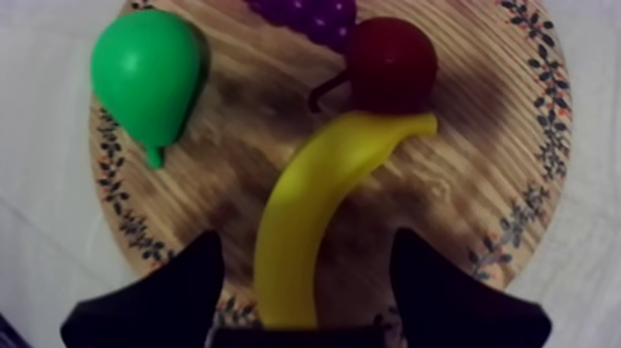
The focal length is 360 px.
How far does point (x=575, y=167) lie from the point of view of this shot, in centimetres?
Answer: Approximately 17.7cm
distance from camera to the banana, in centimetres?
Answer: Approximately 16.6cm
